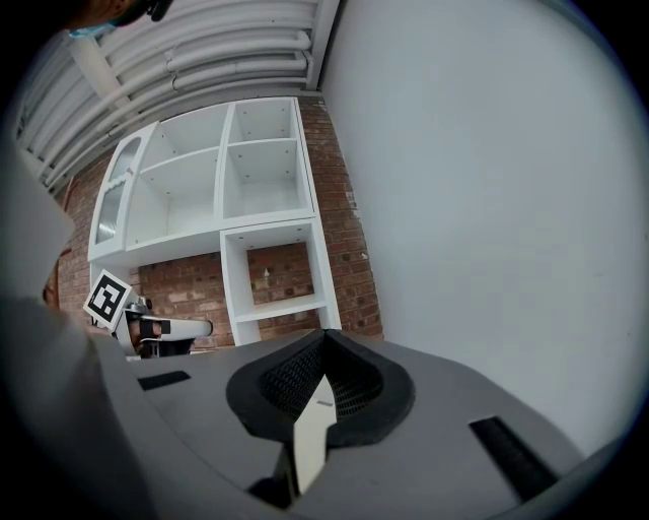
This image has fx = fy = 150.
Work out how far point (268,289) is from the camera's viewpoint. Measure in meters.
Its depth is about 0.682 m.

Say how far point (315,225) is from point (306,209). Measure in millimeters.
Somewhere around 58 mm.

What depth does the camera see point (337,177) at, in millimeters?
Looks like 864 mm.

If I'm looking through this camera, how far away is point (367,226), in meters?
0.787 m, roughly.

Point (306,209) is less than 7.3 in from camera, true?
No

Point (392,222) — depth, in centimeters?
59.3 cm.

